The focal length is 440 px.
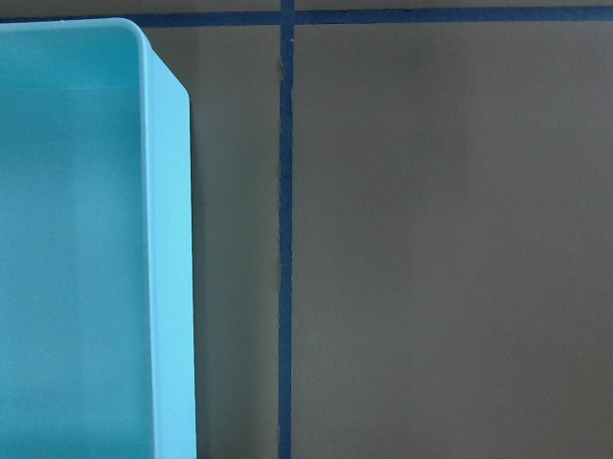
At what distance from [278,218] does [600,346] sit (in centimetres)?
26.8

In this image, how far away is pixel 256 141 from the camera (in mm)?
345

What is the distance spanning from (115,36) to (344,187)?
18.3 cm

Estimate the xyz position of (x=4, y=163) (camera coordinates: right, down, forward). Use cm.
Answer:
(-24.1, -5.1, 35.1)

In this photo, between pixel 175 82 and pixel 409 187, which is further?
pixel 409 187

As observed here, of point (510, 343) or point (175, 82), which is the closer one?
point (175, 82)

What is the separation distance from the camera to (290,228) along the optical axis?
1.140ft

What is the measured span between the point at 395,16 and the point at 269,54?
0.099 m

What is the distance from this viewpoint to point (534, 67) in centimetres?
33.2

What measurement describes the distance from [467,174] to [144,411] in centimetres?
31.8

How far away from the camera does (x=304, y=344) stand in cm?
35.2

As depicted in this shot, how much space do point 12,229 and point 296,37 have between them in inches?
10.70

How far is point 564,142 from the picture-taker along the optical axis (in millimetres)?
334

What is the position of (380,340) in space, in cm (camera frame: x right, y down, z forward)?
(5.8, 8.9, 34.9)

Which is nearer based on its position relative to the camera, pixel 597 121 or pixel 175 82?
pixel 175 82

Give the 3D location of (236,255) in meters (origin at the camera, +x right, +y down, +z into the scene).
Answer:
(-0.057, 0.022, 0.350)

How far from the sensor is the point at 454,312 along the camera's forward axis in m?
0.345

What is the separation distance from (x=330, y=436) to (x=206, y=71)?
0.305m

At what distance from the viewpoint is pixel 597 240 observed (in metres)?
0.337

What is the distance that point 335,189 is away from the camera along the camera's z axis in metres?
0.344

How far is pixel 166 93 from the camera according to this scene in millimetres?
282
